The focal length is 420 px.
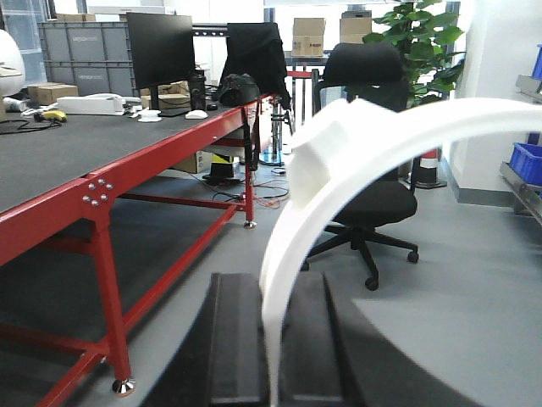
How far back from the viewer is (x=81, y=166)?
1286 millimetres

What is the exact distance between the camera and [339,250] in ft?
7.487

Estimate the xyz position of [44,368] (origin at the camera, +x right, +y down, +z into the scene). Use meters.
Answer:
(-0.792, 0.633, 1.507)

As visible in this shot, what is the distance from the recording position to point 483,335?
165.7 cm

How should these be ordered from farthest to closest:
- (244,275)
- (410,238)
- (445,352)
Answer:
(410,238) → (445,352) → (244,275)

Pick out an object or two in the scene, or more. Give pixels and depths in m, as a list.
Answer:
- monitor [162,43]: 1.933 m

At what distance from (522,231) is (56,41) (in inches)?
112.46

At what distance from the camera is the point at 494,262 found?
2.149 m

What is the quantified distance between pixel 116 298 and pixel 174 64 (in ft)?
3.886

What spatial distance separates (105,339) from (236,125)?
1180mm

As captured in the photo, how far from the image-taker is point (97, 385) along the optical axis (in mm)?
1447

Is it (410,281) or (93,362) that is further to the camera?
(410,281)

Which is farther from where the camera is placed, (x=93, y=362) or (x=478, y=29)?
(x=478, y=29)

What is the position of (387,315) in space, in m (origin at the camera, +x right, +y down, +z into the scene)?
(0.498, 0.527, 1.778)

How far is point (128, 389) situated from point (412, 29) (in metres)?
2.839

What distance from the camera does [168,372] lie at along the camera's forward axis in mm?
76

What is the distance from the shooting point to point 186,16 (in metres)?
2.100

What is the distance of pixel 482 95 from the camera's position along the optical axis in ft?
8.480
